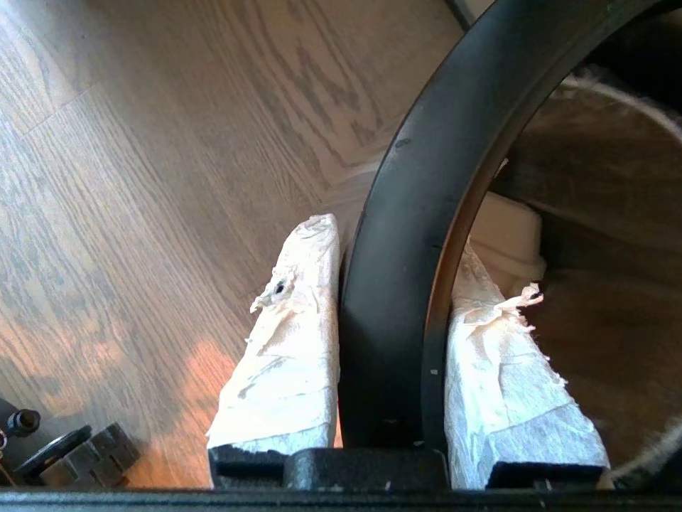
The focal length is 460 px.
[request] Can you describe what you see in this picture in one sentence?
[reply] My two gripper fingers, wrapped in torn white material, are on either side of a curved black rim above a wood-patterned floor.
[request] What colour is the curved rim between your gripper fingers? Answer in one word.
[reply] Black
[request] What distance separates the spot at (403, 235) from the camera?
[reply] Approximately 3.7 in
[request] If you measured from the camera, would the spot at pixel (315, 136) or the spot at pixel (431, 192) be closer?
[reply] The spot at pixel (431, 192)
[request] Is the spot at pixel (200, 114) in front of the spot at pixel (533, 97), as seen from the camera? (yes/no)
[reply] No
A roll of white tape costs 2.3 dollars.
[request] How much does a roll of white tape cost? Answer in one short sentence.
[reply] A roll of white tape costs 2.3 dollars.
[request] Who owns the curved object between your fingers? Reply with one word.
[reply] Unknown
